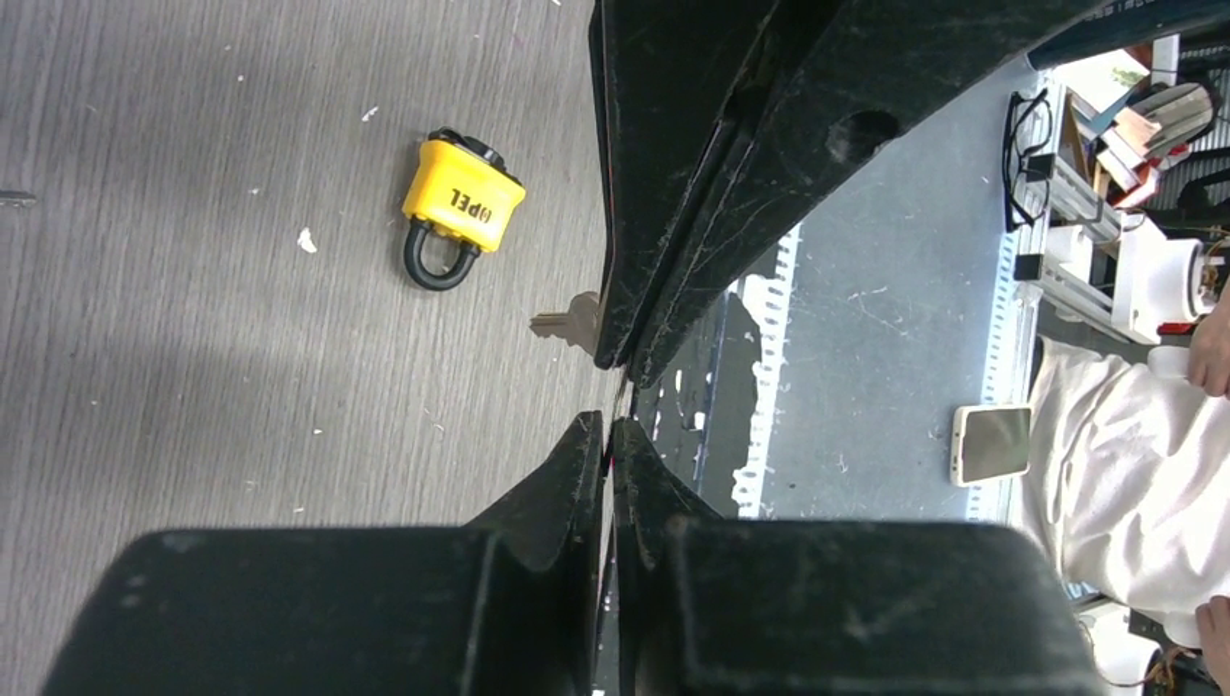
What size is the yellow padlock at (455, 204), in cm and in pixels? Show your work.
Physical size ≈ 7.0 cm
Edge pixels: (416, 281), (486, 146)
Size in pixels = √((486 - 416)² + (281 - 146)²) = 152 px
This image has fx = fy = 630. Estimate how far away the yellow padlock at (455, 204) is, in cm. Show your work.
Depth = focal length × physical size / size in pixels = 630 × 7.0 / 152 = 29.0 cm
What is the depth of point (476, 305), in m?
0.318
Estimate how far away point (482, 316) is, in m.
0.321
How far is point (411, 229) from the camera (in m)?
0.283
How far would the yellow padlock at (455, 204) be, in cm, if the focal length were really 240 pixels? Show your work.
Depth = focal length × physical size / size in pixels = 240 × 7.0 / 152 = 11.1 cm
